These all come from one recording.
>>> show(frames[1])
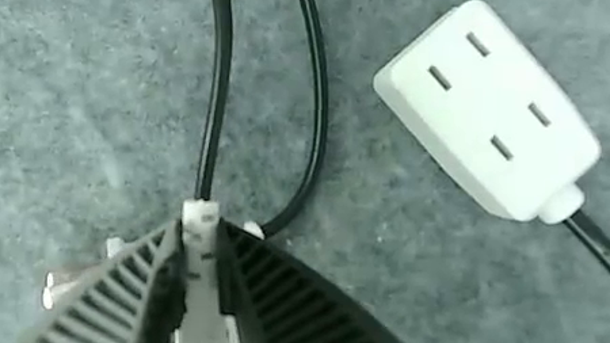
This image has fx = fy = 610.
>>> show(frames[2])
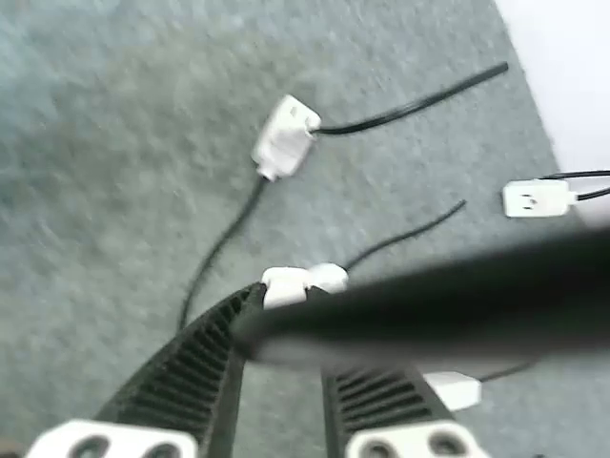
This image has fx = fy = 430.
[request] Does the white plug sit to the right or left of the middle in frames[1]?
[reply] Right
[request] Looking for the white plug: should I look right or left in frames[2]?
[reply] Right
